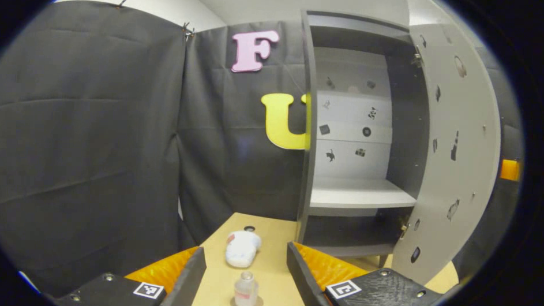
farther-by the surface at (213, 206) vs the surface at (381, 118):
15.0 inches
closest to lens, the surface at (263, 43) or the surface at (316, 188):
the surface at (316, 188)
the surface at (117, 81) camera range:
23.4 inches
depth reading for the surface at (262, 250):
27.9 inches
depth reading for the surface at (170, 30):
33.9 inches
